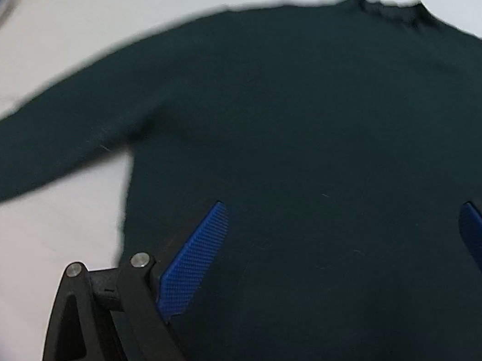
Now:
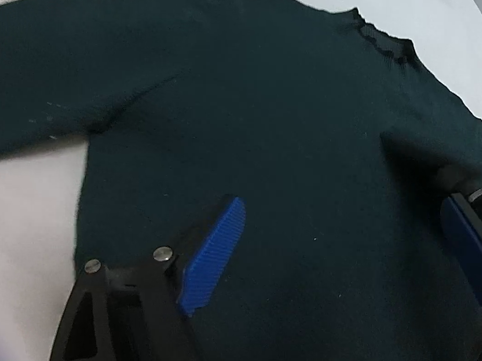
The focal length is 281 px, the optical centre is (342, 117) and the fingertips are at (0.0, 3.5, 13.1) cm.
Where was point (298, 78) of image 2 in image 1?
[302, 63]
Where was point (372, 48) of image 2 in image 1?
[380, 20]
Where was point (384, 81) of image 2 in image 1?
[399, 45]
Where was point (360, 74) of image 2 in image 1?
[367, 45]
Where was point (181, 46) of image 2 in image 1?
[193, 65]
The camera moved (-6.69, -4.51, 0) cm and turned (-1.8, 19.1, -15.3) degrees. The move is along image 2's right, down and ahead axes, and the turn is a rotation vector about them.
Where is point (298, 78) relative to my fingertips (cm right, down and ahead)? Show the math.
In image 1: (302, 63)
Lens distortion: small
Corrected for the turn = (302, 63) rotated by (1.8, -19.1, 15.3) degrees = (218, 25)
Disparity in x = 218 - 298 = -80 px
Pixels from centre = 218 - 342 = -124 px
Depth = (focal length · move right - pixels from centre · move ahead) / disparity = (281 · (-6.69) - (-124) · 0) / (-80) = (-1879.89 - 0) / (-80) = -1879.89 / (-80) = 23.5 cm
Right of the camera = (x - centre x) · depth / focal length = (298 - 342) · 23.5 / 281 = -3.7 cm
Down from the camera = (y - centre y) · depth / focal length = (78 - 117) · 23.5 / 281 = -3.3 cm
Offset = (right, down, depth) - fingertips = (-3.7, -3.3, 23.5) - (0.0, 3.5, 13.1) = (-3.7, -6.8, 10.4) cm
Would closing now pinch that exact spot? no
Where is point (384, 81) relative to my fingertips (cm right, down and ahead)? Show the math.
In image 1: (399, 45)
Lens distortion: small
Corrected for the turn = (399, 45) rotated by (1.8, -19.1, 15.3) degrees = (323, 42)
Disparity in x = 323 - 384 = -61 px
Pixels from centre = 323 - 342 = -19 px
Depth = (focal length · move right - pixels from centre · move ahead) / disparity = (281 · (-6.69) - (-19) · 0) / (-61) = (-1879.89 - 0) / (-61) = -1879.89 / (-61) = 30.8 cm
Right of the camera = (x - centre x) · depth / focal length = (384 - 342) · 30.8 / 281 = 4.6 cm
Down from the camera = (y - centre y) · depth / focal length = (81 - 117) · 30.8 / 281 = -3.9 cm
Offset = (right, down, depth) - fingertips = (4.6, -3.9, 30.8) - (0.0, 3.5, 13.1) = (4.6, -7.4, 17.7) cm
Would closing now pinch that exact spot? no
